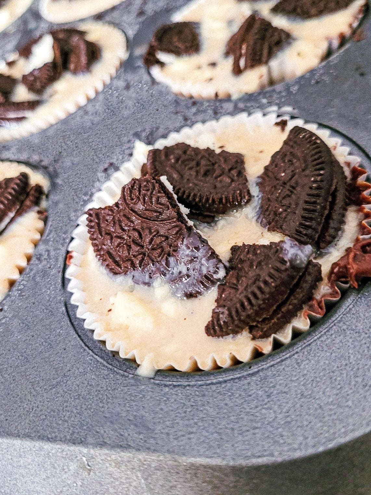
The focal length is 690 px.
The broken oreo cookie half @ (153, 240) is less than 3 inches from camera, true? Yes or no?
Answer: no
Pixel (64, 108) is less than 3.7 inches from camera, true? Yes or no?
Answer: no
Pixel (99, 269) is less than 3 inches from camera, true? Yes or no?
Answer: no
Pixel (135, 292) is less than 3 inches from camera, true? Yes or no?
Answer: no
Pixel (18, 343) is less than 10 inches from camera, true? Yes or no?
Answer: yes
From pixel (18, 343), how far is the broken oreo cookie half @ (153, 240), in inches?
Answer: Roughly 1.6 inches in a straight line.
